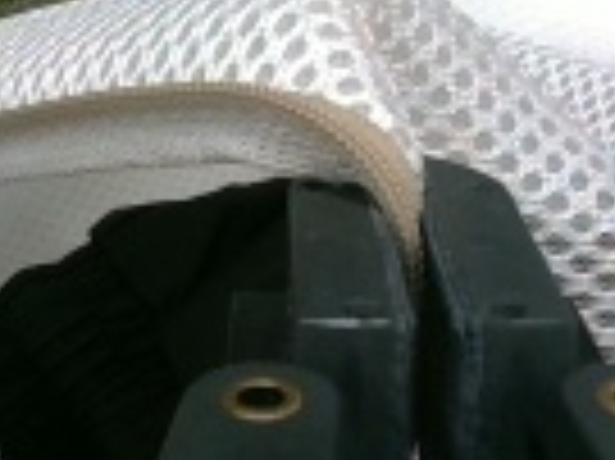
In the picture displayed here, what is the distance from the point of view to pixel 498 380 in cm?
7.8

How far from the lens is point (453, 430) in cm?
8.0

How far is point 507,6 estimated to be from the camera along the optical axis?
329 mm

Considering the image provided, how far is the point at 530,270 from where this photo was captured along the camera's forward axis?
0.084 meters

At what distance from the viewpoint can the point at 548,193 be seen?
0.150m

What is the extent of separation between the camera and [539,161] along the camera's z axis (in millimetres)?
151

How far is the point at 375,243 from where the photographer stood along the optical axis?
9.2cm

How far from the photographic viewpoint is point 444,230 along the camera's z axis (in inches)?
3.61

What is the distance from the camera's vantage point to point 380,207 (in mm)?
102
